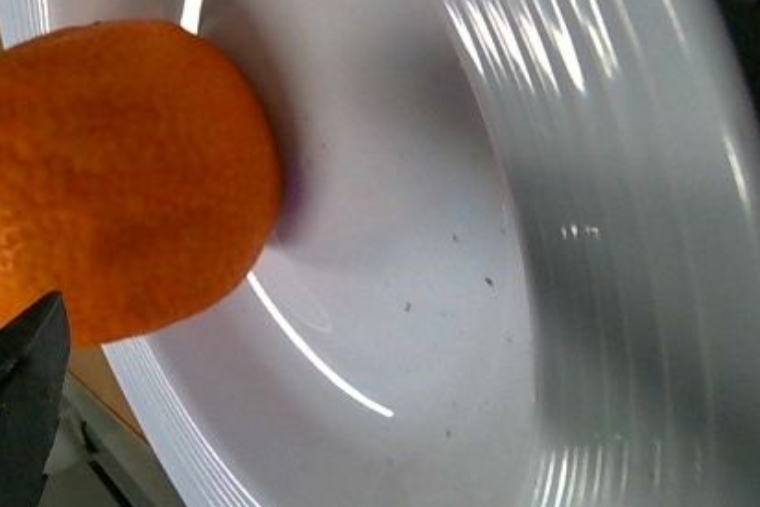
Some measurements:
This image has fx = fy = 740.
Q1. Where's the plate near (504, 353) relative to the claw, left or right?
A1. right

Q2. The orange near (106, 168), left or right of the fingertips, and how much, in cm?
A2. 4.2 to the left

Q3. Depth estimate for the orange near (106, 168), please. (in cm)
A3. 13.5

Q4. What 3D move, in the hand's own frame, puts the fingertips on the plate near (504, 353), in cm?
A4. 2.8 to the right; 2.3 down; 1.4 forward

